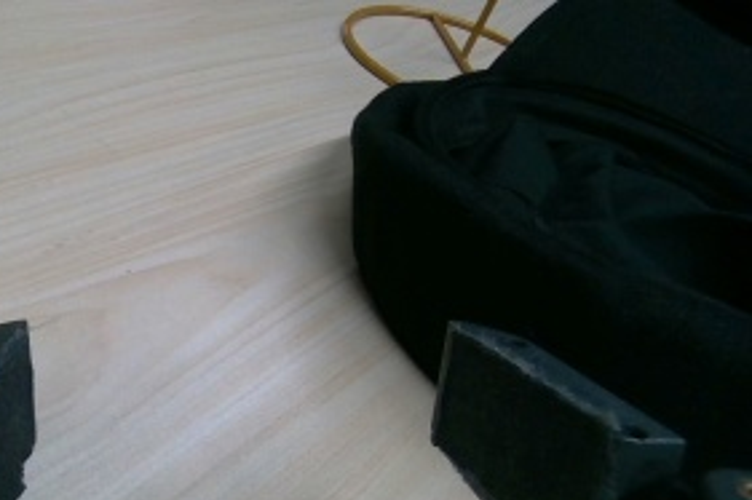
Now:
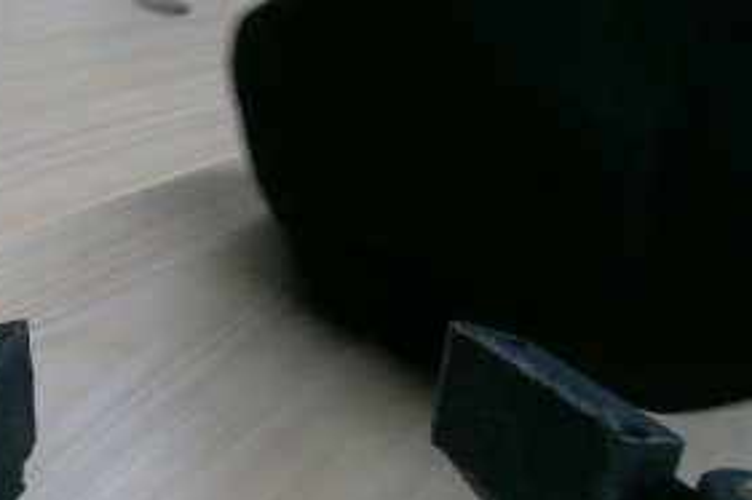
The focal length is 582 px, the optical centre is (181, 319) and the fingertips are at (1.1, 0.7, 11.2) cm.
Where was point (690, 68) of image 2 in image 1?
out of view
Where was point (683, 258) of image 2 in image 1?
out of view
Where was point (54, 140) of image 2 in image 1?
[160, 77]
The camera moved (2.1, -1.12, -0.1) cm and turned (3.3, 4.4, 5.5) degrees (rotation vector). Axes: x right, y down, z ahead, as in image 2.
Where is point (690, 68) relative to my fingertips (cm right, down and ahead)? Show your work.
Match in image 1: out of view, so can't triangulate
Estimated depth ≈ 13.6 cm
Right of the camera = (x - centre x) * depth / focal length = (690 - 181) * 13.6 / 582 = 11.9 cm
Down from the camera = (y - centre y) * depth / focal length = (68 - 319) * 13.6 / 582 = -5.9 cm
From the fingertips = (right, down, depth) - fingertips = (11.9, -5.9, 13.6) - (1.1, 0.7, 11.2) = (10.8, -6.6, 2.4) cm
Between the fingers? no
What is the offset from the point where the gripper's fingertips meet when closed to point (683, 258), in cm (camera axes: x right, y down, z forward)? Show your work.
Match in image 1: out of view, so can't triangulate
Estimated depth ≈ 15.3 cm
Right of the camera ≈ 13.4 cm
Down from the camera ≈ -1.7 cm
From the fingertips = (right, down, depth) - fingertips = (13.4, -1.7, 15.3) - (1.1, 0.7, 11.2) = (12.3, -2.4, 4.1) cm
Between the fingers? no
